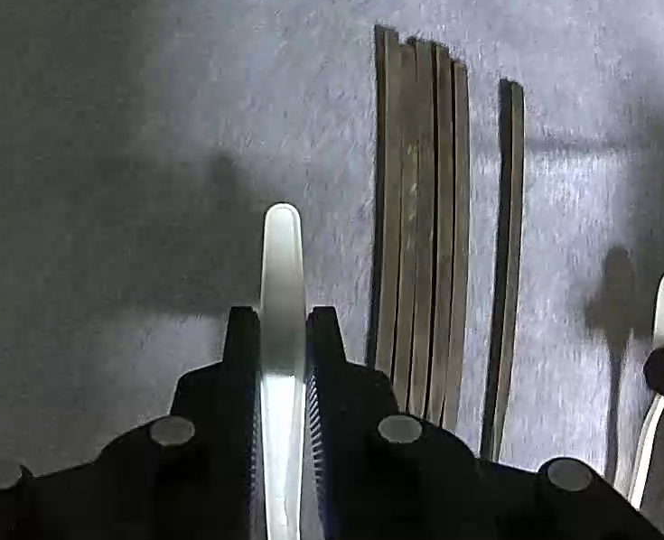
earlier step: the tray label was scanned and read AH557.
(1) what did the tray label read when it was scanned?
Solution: the tray label read AH557.
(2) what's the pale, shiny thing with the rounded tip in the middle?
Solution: it looks like the handle of a utensil, though the rest of it is out of view.
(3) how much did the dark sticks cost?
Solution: i can't tell what they cost from a photo.
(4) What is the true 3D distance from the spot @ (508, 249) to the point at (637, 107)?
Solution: 11.2 cm.
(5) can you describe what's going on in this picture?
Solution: a black two-fingered gripper is reaching in from the bottom, with a long pale rounded piece between its fingers. to the right, several thin dark sticks lie on a grey surface, most of them side by side and one set apart. part of another pale item shows at the right edge, and there are soft shadows across the surface.
